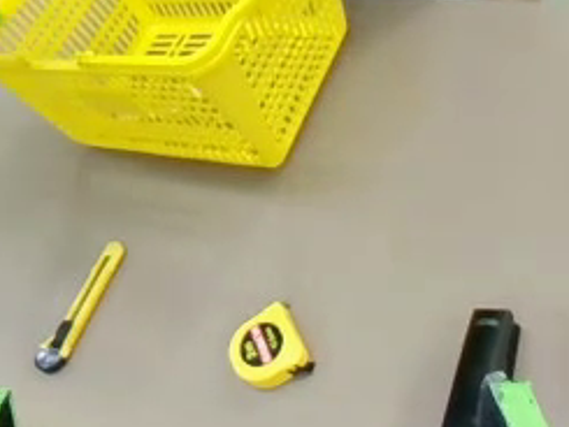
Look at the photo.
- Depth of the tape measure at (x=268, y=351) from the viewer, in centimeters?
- 65 centimeters
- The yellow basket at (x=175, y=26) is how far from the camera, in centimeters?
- 100 centimeters
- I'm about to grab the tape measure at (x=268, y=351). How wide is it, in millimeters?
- 60 millimeters
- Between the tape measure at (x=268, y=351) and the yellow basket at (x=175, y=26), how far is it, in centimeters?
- 47 centimeters
